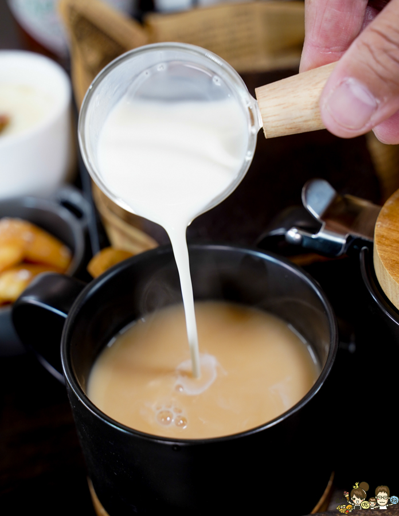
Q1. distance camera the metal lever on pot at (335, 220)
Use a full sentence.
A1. The distance between the camera and the metal lever on pot at (335, 220) comes out to 264 millimetres.

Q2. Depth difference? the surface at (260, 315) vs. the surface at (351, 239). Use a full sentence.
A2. The camera's distance to the surface at (260, 315) is greater than its distance to the surface at (351, 239) by 49 millimetres.

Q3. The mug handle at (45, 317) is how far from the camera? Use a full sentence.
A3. The photo places the mug handle at (45, 317) at a depth of 268 millimetres.

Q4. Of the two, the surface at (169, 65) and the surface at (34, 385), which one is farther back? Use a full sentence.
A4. Depth comparison of the surface at (169, 65) and the surface at (34, 385): the farther is the surface at (34, 385).

